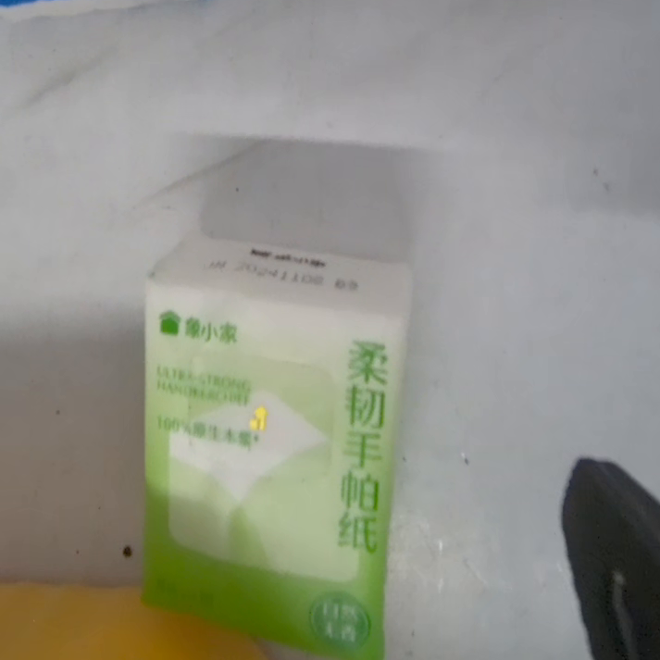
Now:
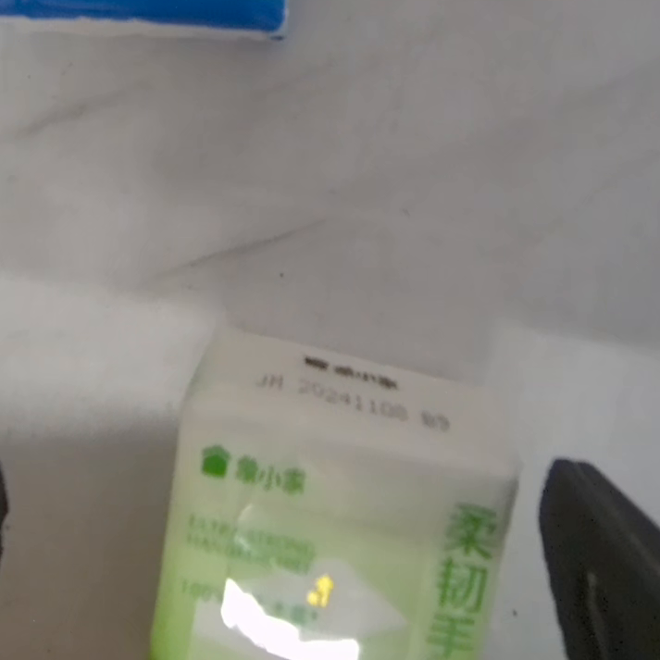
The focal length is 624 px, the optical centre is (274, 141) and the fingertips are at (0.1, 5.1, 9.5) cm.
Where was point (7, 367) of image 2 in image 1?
[42, 285]
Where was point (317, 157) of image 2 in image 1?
[253, 88]
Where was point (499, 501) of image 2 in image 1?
[392, 340]
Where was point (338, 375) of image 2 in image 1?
[276, 260]
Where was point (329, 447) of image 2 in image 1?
[256, 307]
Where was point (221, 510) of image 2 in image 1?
[179, 360]
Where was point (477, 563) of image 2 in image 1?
[376, 388]
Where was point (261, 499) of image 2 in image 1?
[206, 349]
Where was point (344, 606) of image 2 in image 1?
[278, 429]
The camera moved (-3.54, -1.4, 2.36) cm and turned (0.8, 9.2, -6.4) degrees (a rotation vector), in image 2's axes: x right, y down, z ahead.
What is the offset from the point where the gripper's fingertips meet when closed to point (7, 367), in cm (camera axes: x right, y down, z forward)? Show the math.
Same point in image 1: (42, 285)
Lens distortion: small
Corrected for the turn = (42, 285) rotated by (-0.8, -9.2, 6.4) degrees = (-98, 271)
Parallax in x = -98 - 7 = -105 px
Pixels from centre = -98 - 274 = -372 px
Depth = (focal length · move right - pixels from centre · move ahead) / parallax = (624 · (-3.54) - (-372) · 2.36) / (-105) = (-2208.96 - (-877.92)) / (-105) = -1331.04 / (-105) = 12.7 cm
Right of the camera ≈ -5.4 cm
Down from the camera ≈ 4.3 cm
From the fingertips = (right, down, depth) - fingertips = (-5.4, 4.3, 12.7) - (0.1, 5.1, 9.5) = (-5.5, -0.8, 3.2) cm
Would the fingertips close on that exact spot? no
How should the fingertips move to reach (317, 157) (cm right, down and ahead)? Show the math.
Same point in image 1: (253, 88)
Lens distortion: small
Corrected for the turn = (253, 88) rotated by (-0.8, -9.2, 6.4) degrees = (157, 88)
Parallax in x = 157 - 317 = -160 px
Pixels from centre = 157 - 274 = -117 px
Depth = (focal length · move right - pixels from centre · move ahead) / parallax = (624 · (-3.54) - (-117) · 2.36) / (-160) = (-2208.96 - (-276.12)) / (-160) = -1932.84 / (-160) = 12.1 cm
Right of the camera = (x - centre x) · depth / focal length = (317 - 274) · 12.1 / 624 = 0.8 cm
Down from the camera = (y - centre y) · depth / focal length = (157 - 141) · 12.1 / 624 = 0.3 cm
From the fingertips = (right, down, depth) - fingertips = (0.8, 0.3, 12.1) - (0.1, 5.1, 9.5) = (0.7, -4.8, 2.6) cm
Would the fingertips close on that exact spot? no
